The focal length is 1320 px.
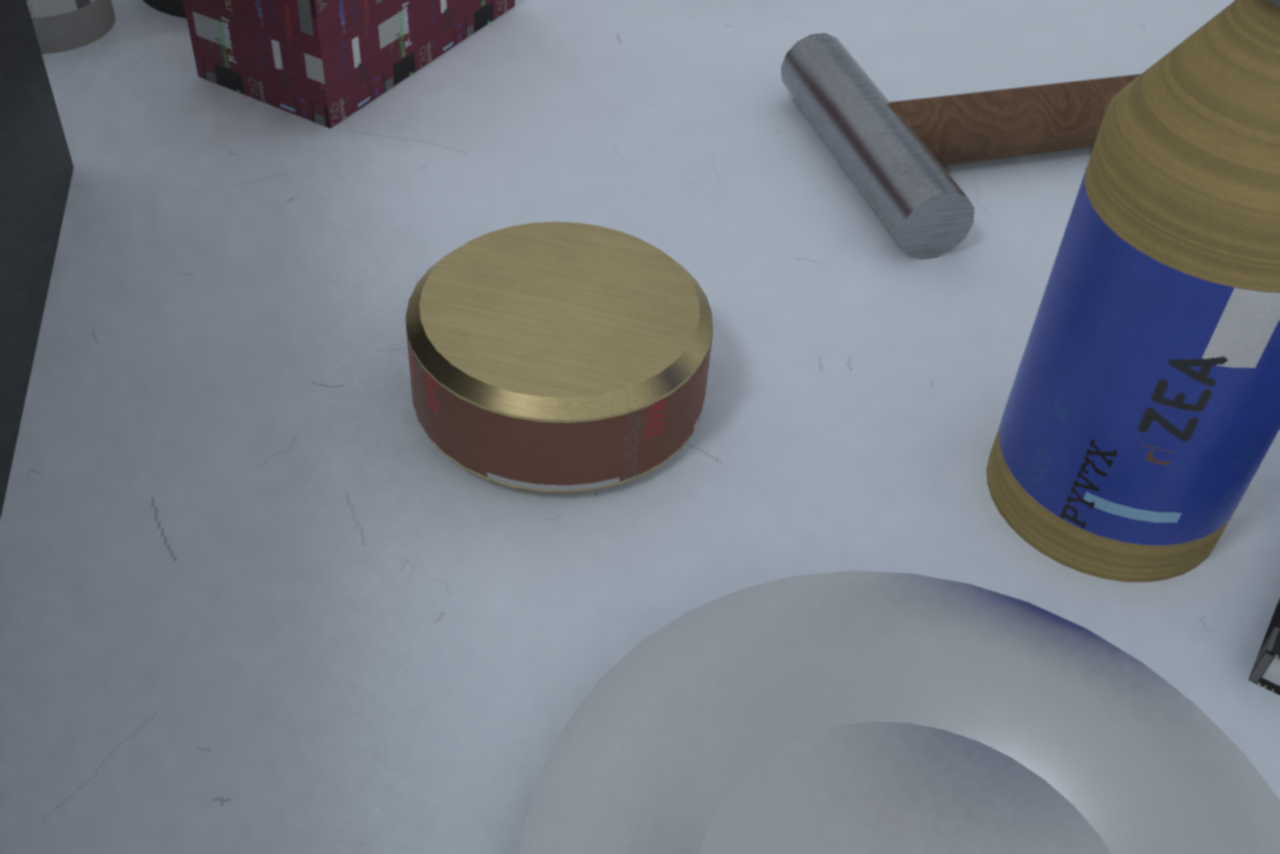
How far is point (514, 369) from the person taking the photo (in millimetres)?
342

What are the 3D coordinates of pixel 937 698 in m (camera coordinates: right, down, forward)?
(0.070, 0.064, 0.308)

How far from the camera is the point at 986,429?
38.6cm

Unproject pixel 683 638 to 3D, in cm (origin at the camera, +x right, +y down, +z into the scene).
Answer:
(1.0, 4.9, 30.8)

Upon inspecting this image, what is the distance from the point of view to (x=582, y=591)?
33.5 centimetres

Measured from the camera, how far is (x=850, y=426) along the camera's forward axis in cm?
38.4

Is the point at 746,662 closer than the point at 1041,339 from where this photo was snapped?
Yes

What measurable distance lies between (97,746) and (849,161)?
0.306 m

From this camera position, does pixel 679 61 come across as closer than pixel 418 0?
No

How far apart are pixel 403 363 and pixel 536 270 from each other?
0.174 ft

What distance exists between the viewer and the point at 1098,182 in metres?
0.297

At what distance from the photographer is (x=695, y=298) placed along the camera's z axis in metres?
0.367

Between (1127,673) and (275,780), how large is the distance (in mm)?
196

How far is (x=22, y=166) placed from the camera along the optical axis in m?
0.393

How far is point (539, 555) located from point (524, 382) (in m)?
0.045

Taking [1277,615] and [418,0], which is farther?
[418,0]

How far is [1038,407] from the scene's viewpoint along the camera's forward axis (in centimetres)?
33.4
